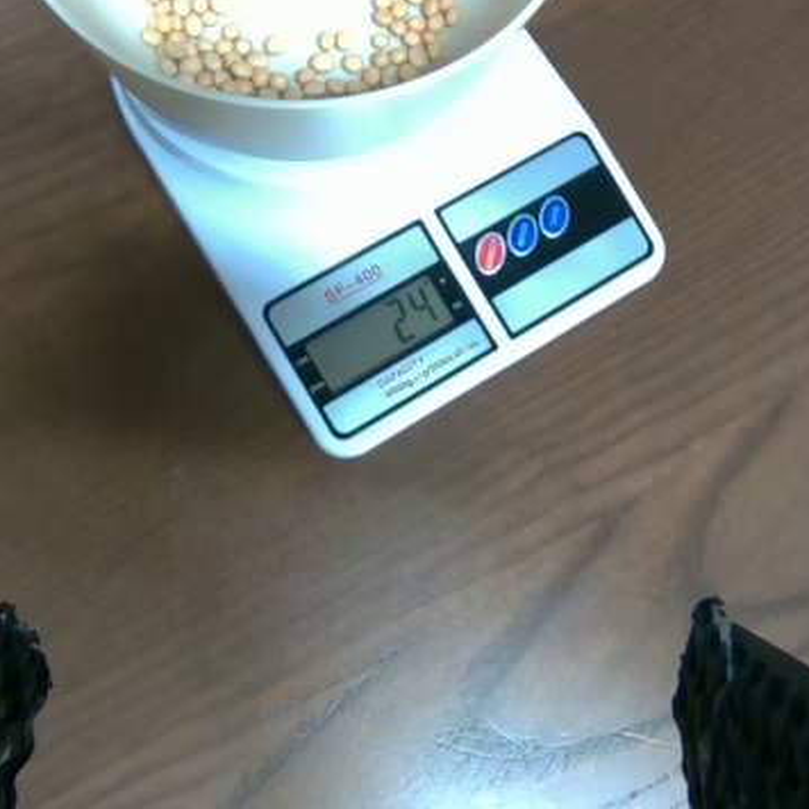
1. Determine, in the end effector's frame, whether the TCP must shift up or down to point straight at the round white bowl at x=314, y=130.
up
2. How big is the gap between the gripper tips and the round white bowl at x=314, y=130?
15.5 cm
